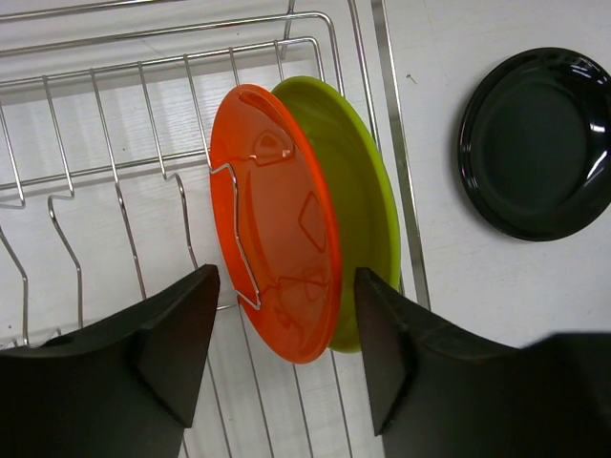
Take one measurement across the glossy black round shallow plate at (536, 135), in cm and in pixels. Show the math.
True span ≈ 14.9 cm
Edges: (534, 50), (534, 239)
Span in pixels = 239 - 50 = 189 px
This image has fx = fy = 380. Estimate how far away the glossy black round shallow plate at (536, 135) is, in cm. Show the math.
Distance from the camera = focal length · true span / span in pixels = 380 · 14.9 / 189 = 30.0 cm
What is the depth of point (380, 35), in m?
0.285
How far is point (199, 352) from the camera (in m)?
0.121
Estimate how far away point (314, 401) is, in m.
0.311
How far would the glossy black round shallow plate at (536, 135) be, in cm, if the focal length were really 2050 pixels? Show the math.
Distance from the camera = focal length · true span / span in pixels = 2050 · 14.9 / 189 = 161.6 cm
